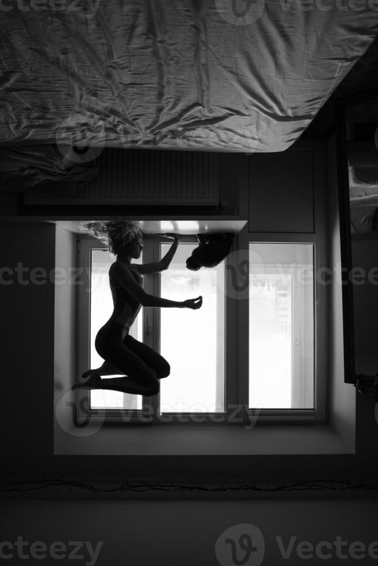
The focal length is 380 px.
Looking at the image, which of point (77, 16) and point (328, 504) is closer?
point (77, 16)

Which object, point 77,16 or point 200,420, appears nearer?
point 77,16

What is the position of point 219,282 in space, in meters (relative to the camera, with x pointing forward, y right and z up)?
(2.33, 0.19, 0.01)

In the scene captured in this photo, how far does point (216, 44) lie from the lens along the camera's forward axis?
0.96 meters

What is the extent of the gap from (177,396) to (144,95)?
1721mm

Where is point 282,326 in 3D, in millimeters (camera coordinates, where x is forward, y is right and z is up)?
(2330, 579, -267)

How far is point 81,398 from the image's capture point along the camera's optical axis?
7.38ft

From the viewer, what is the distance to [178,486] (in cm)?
192

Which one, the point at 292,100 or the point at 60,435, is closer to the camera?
the point at 292,100

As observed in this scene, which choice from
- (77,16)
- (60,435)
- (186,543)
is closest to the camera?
(77,16)

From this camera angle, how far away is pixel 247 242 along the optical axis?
2252 millimetres

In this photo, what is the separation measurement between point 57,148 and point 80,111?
0.34 metres

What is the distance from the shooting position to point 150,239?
229 centimetres

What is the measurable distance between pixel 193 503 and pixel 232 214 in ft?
4.81

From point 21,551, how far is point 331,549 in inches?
50.9

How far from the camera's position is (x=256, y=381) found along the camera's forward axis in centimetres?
232

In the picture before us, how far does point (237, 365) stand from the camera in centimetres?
225

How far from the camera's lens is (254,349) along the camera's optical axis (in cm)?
232

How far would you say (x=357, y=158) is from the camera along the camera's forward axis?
68.2 inches

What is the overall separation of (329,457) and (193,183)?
5.20ft

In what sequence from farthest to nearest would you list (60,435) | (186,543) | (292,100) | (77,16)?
(60,435), (186,543), (292,100), (77,16)

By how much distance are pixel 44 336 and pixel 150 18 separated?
5.14ft

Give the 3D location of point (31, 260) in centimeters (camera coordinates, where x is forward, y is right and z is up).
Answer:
(199, -83, 12)
